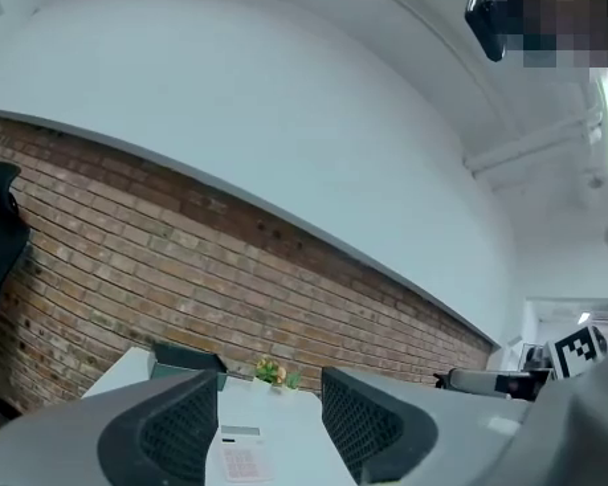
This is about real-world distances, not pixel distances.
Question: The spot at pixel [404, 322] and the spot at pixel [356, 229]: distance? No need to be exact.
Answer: Roughly 745 mm in a straight line.

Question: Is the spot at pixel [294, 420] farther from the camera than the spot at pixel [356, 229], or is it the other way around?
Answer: The spot at pixel [356, 229] is more distant.

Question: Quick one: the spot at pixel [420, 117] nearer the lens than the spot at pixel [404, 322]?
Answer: No.

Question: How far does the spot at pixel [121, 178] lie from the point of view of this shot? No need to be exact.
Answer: Roughly 621 mm.

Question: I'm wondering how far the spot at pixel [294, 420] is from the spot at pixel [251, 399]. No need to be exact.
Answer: Just about 169 mm.

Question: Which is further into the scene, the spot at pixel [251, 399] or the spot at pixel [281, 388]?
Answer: That would be the spot at pixel [281, 388].

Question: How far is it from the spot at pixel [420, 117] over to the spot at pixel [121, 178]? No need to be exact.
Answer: Somewhere around 2024 mm.

